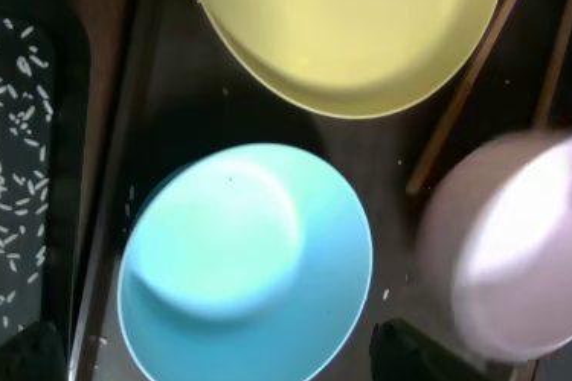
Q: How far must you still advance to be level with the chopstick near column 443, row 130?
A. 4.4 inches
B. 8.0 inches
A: B
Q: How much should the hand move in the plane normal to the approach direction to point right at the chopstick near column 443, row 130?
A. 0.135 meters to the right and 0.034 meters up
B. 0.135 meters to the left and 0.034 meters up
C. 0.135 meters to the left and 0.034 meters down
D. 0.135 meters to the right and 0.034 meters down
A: D
